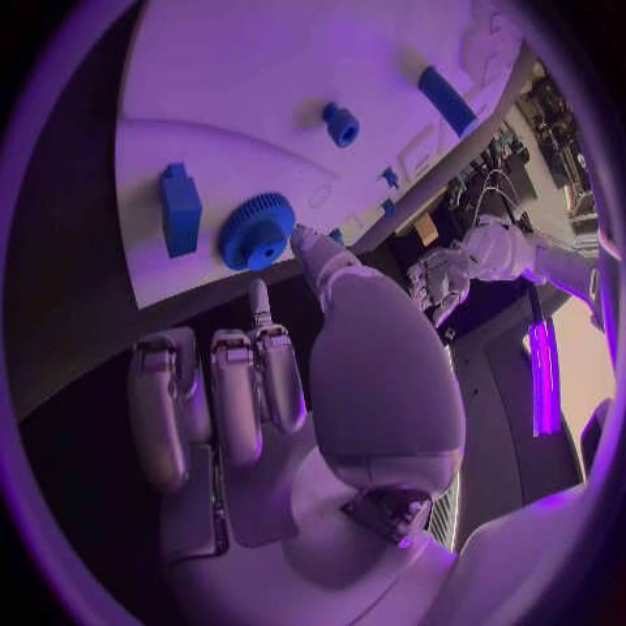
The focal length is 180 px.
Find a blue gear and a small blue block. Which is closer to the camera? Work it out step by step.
Blue gear: at (257, 231), depth ≈ 11.2 cm
Small blue block: at (181, 205), depth ≈ 5.1 cm
Comparison: 5.1 < 11.2
Closer: small blue block
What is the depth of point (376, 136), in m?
0.11
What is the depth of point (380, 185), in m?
0.20
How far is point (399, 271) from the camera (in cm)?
226.0
